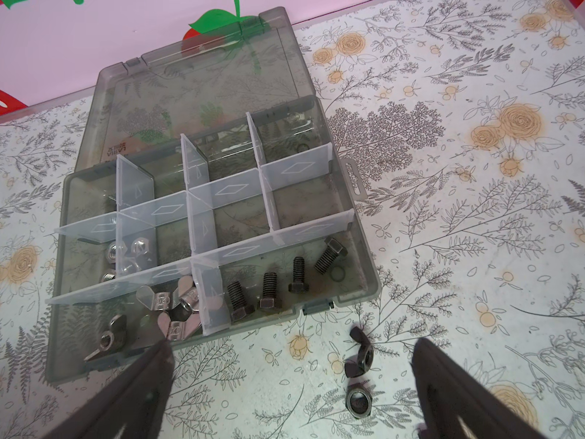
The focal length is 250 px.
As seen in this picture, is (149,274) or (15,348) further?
(15,348)

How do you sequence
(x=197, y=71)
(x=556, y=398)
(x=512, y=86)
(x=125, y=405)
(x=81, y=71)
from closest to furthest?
(x=125, y=405) < (x=556, y=398) < (x=512, y=86) < (x=197, y=71) < (x=81, y=71)

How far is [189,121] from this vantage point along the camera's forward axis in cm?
33.8

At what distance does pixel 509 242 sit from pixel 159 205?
1.126 feet

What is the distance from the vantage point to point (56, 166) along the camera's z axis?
35.4 cm

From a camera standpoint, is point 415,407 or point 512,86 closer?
point 415,407

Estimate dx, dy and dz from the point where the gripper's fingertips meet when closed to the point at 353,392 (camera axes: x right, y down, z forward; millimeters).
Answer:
(52, 88, 115)

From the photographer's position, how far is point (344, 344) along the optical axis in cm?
23.2

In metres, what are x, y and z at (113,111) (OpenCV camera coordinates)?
(-0.268, -0.152, 0.367)

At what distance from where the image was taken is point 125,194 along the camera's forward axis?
257 mm

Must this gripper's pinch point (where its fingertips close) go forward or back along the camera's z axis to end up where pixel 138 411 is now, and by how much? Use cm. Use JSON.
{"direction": "back", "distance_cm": 1.8}

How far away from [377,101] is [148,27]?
1.124 ft

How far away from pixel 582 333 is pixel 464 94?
0.24 m

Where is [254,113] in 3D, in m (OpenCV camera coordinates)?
(-0.040, -0.106, 0.263)

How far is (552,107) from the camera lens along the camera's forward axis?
0.27 m

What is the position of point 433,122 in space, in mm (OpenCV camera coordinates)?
(164, -106, 282)

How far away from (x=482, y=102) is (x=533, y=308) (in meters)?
0.21

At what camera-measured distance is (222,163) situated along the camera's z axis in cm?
30.8

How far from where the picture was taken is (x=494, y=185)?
251 millimetres

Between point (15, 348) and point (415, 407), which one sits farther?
point (15, 348)

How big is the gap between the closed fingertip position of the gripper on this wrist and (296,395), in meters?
0.17

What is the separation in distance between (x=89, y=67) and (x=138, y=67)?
0.08m

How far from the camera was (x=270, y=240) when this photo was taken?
225mm

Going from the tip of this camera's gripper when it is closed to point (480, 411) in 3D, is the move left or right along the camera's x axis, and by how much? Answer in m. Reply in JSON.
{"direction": "right", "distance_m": 0.048}

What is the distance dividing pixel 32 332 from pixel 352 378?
1.170ft

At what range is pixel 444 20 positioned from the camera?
0.32 meters

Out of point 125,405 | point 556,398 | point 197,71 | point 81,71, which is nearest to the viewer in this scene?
point 125,405
